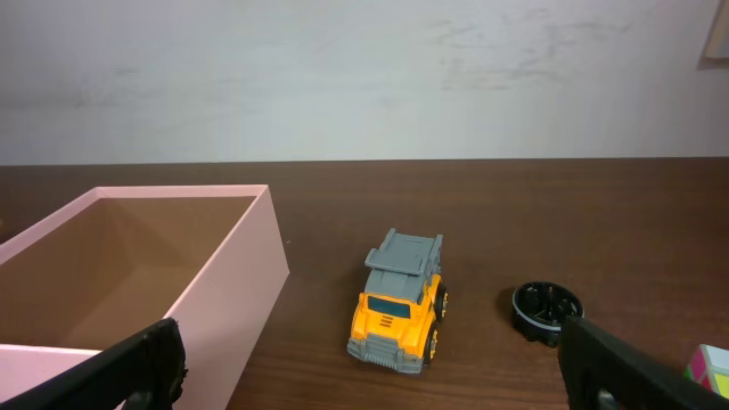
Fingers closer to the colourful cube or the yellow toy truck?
yellow toy truck
